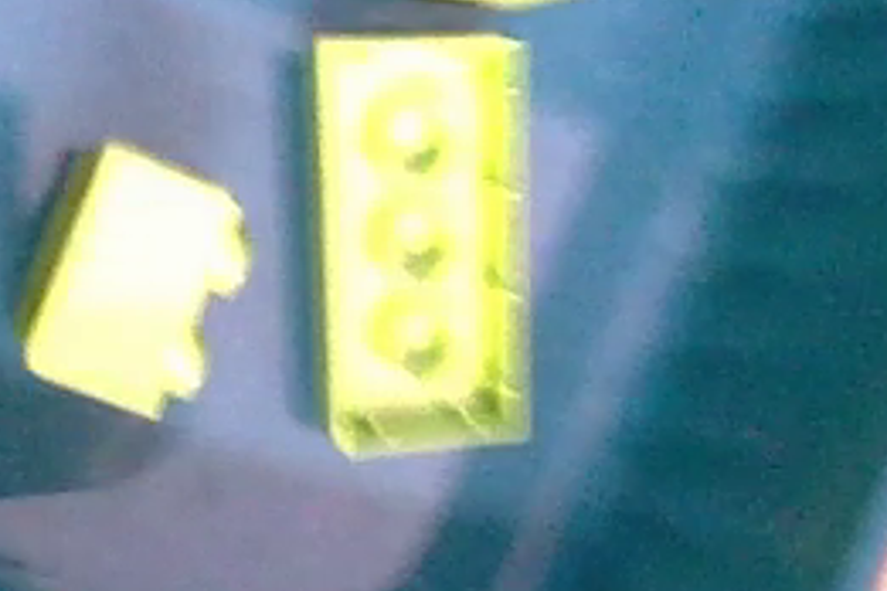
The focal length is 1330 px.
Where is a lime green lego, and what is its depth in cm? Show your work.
Location: (144, 246)
Edges: (88, 391), (180, 171)
Size in pixels = sqrt((180 - 88)**2 + (391 - 171)**2) = 238 px
Real size ~ 3.2 cm
Distance from the camera = focal length * real size / size in pixels = 1330 * 3.2 / 238 = 17.9 cm
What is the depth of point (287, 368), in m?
0.22
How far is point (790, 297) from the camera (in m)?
0.21
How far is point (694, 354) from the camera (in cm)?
23.0
